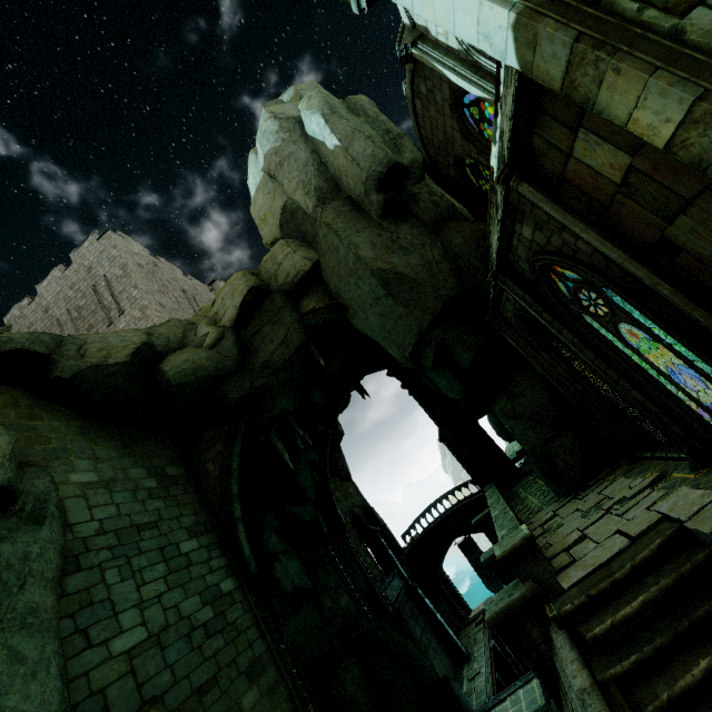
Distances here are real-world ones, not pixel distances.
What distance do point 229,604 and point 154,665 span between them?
130 inches

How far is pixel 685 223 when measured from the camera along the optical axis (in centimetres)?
406

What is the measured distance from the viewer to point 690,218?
13.1 ft

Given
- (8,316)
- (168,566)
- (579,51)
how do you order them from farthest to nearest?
(8,316), (168,566), (579,51)

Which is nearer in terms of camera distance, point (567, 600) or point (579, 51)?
point (579, 51)

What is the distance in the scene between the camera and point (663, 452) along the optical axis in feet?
27.5

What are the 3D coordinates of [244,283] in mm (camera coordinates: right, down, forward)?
(-4743, -3091, 15102)

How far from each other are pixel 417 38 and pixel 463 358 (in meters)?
10.6

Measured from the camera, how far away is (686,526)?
5.52 metres

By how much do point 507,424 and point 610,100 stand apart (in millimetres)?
11057

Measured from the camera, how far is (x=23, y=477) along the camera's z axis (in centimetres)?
957

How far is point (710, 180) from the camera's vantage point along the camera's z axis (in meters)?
3.54

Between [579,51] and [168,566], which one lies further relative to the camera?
[168,566]

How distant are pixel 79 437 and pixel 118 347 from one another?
3325 mm

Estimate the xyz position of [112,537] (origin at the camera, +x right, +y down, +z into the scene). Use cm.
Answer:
(-717, 537, 1051)

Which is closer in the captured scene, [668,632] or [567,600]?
[668,632]

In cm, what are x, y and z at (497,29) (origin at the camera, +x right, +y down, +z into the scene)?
(138, -317, 345)

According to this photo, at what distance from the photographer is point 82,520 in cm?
1016

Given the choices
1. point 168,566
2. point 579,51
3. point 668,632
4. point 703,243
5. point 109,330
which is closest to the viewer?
point 579,51

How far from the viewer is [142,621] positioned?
9617mm

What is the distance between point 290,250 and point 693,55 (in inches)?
570

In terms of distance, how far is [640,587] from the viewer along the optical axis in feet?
18.1

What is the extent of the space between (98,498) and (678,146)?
14616mm
